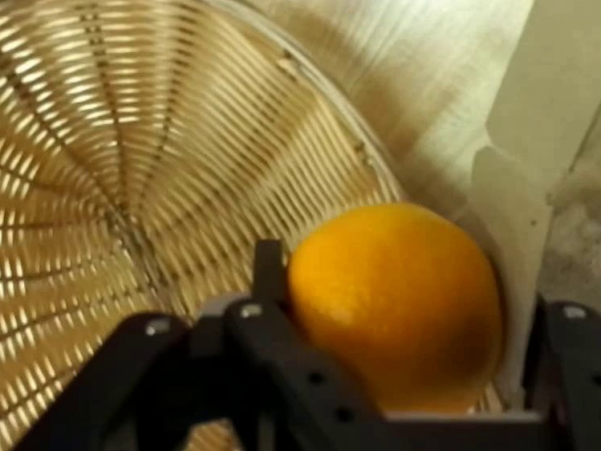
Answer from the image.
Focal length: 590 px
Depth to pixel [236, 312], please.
12.2 cm

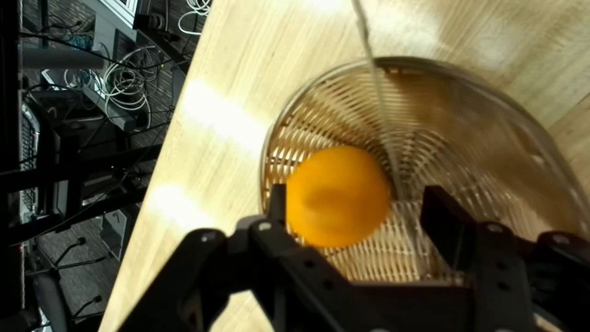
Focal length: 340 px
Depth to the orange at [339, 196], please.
16.9 cm

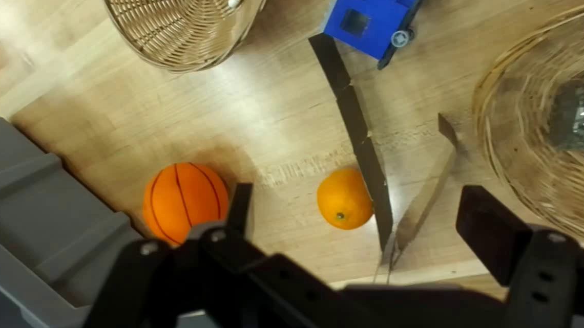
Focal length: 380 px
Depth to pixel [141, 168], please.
46.7 cm

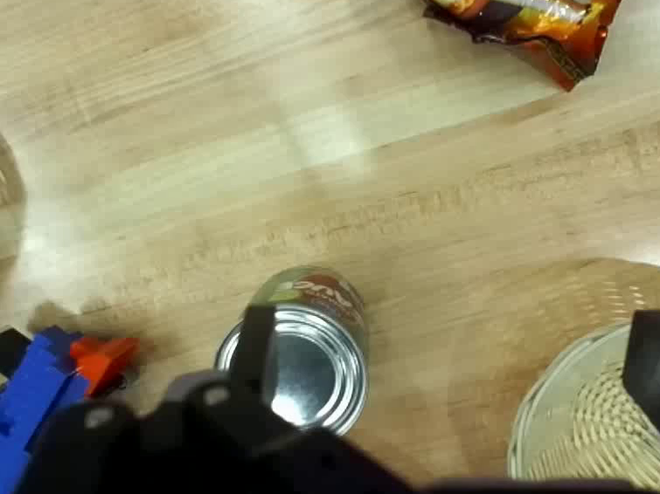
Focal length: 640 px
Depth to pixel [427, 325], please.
34.2 cm

